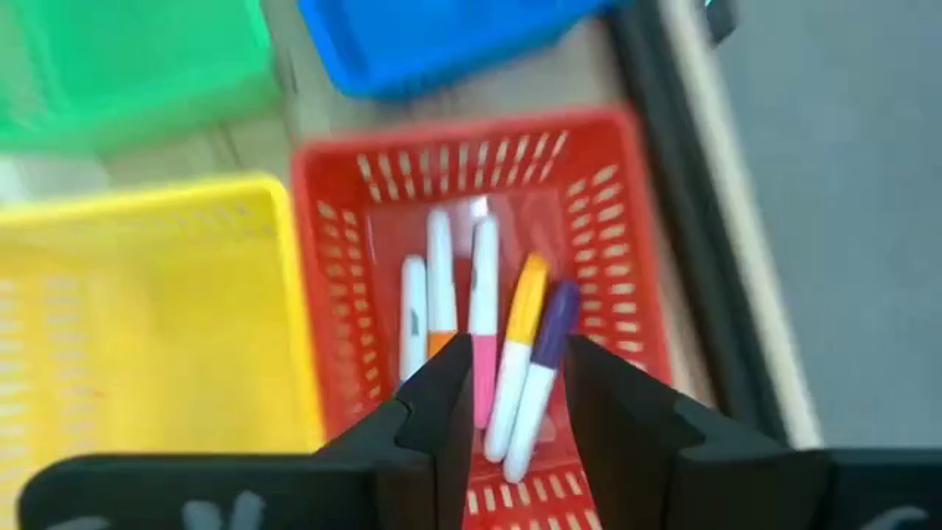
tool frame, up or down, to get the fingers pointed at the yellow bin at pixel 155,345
down
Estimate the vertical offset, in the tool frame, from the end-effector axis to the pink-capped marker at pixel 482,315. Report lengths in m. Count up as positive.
-0.031
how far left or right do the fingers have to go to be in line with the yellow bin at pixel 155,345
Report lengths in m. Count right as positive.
-0.143
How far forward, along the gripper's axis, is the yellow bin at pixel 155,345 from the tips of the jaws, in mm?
77
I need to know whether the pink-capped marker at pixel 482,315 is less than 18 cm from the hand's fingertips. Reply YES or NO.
YES
